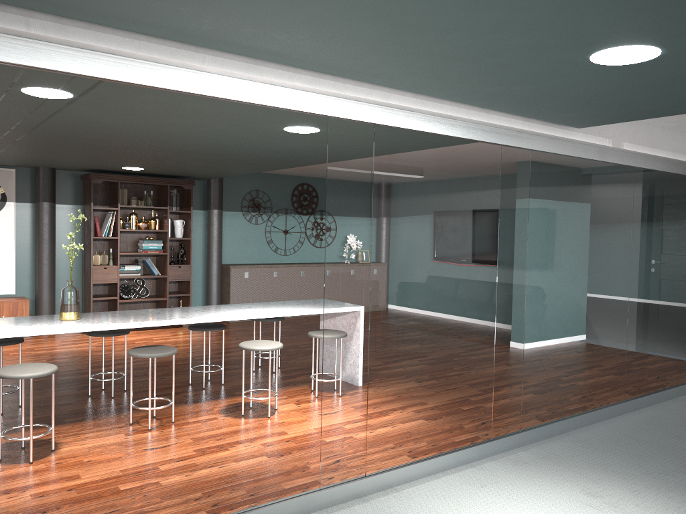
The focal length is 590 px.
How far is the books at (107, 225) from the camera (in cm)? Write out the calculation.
Edges: (109, 211), (103, 236)
Real size ≈ 32.6 cm
Size in pixels = √((109 − 103)² + (236 − 211)²) = 26 px
Depth = focal length × real size ÷ size in pixels = 590 × 32.6 ÷ 26 = 739.8 cm
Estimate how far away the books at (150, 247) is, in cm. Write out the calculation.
Edges: (138, 247), (162, 247)
Real size ≈ 31.7 cm
Size in pixels = 162 − 138 = 24 px
Depth = focal length × real size ÷ size in pixels = 590 × 31.7 ÷ 24 = 779.3 cm
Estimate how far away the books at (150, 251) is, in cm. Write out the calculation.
Edges: (138, 251), (163, 251)
Real size ≈ 33.3 cm
Size in pixels = 163 − 138 = 25 px
Depth = focal length × real size ÷ size in pixels = 590 × 33.3 ÷ 25 = 785.9 cm
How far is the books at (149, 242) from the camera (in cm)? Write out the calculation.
Edges: (138, 242), (162, 242)
Real size ≈ 32.1 cm
Size in pixels = 162 − 138 = 24 px
Depth = focal length × real size ÷ size in pixels = 590 × 32.1 ÷ 24 = 789.1 cm
